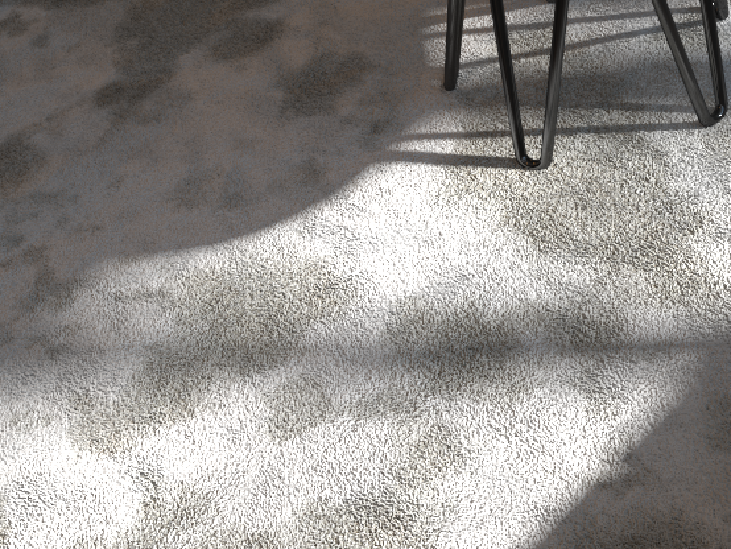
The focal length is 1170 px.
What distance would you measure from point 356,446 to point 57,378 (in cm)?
52

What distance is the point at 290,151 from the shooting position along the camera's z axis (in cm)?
209

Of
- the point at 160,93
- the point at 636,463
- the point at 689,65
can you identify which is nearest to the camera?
the point at 636,463

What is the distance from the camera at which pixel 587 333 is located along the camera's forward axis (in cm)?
161

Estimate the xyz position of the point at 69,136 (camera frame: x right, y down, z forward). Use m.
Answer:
(-0.56, -0.26, 2.30)

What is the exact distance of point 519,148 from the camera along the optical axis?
189cm

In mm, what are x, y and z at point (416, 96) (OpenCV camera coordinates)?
(92, -312, 2118)

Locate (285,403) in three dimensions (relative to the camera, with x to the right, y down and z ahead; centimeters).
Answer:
(-11, 18, 165)

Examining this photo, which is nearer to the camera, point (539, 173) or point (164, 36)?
point (539, 173)

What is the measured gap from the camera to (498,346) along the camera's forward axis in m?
1.63

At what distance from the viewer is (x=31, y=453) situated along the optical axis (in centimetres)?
170

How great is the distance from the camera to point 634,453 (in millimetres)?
1438

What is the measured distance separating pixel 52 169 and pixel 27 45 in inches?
18.8

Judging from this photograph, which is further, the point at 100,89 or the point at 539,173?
the point at 100,89

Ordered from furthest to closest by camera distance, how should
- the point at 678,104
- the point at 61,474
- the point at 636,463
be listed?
the point at 678,104 → the point at 61,474 → the point at 636,463

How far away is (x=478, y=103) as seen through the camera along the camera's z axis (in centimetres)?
206

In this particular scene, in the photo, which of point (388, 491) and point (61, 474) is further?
point (61, 474)

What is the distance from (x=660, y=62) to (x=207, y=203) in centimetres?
81

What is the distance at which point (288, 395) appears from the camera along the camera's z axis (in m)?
1.66

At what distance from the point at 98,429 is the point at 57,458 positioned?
7 cm

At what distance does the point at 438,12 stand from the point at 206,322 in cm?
84

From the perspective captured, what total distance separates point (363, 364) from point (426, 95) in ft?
2.09

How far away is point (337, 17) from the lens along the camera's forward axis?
2.38 metres
